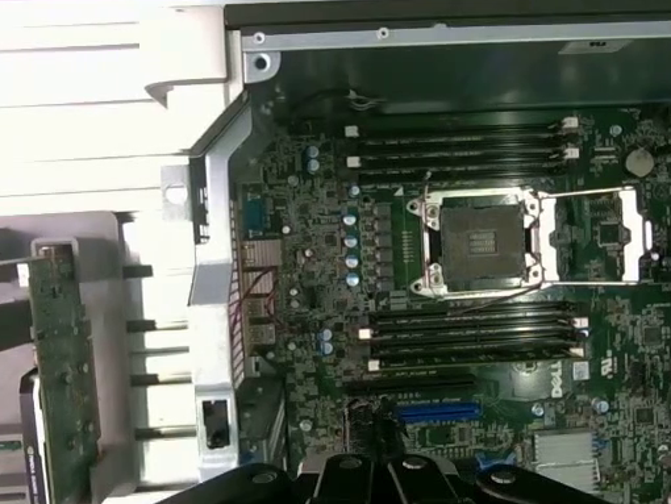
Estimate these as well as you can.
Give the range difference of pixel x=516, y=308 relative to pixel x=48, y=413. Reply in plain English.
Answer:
The additional distance from the camera to pixel x=516, y=308, beyond pixel x=48, y=413, is 2.3 inches.
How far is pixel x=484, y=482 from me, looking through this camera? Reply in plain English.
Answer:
Pixel x=484, y=482 sits 3.9 inches from the camera.
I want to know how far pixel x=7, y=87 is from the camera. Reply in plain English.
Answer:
The camera sees pixel x=7, y=87 at a depth of 14.8 inches.
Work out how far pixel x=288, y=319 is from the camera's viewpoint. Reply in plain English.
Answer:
Pixel x=288, y=319 is at a depth of 14.0 inches.
